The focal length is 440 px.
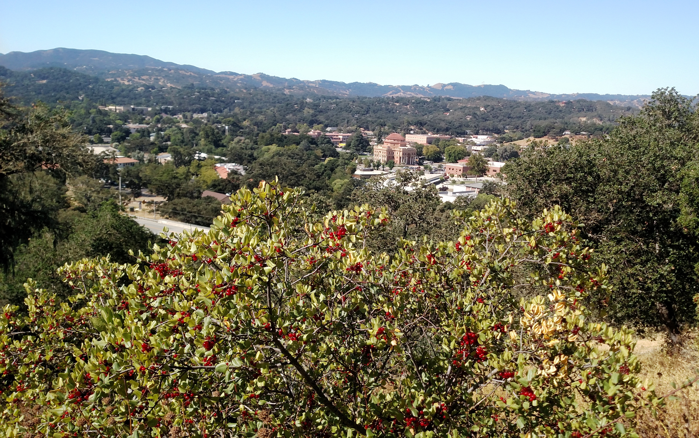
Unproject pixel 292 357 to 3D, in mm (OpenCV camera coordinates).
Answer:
(-333, 812, 2580)

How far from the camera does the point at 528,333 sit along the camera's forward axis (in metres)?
2.69

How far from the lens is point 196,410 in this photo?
2803 millimetres

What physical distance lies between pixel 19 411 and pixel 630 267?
9.01 metres

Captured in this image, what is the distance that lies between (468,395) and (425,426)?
414mm

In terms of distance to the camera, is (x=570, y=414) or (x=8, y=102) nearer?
(x=570, y=414)

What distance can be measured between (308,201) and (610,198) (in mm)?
7041

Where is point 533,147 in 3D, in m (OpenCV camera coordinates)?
(4.28, -1.67, 10.29)

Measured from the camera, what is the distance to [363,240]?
3508mm

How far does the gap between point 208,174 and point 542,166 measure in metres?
47.0

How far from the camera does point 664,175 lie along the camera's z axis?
8.88 meters

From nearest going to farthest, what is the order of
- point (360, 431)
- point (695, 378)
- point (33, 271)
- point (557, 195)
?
point (695, 378), point (360, 431), point (557, 195), point (33, 271)

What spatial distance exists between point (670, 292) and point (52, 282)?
43.6 feet

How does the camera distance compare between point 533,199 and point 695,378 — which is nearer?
point 695,378

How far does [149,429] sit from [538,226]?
3.05m

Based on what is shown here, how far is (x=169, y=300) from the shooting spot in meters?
2.78

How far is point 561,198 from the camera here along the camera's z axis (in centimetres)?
908

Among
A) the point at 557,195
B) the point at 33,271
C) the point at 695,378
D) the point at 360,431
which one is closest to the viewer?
the point at 695,378

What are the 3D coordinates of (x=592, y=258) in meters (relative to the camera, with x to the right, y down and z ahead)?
(2.13, 0.34, 3.86)

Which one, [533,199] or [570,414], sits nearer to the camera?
[570,414]

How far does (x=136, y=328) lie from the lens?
7.77ft

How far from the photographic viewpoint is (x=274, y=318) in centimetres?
249

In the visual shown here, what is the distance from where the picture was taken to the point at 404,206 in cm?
1434
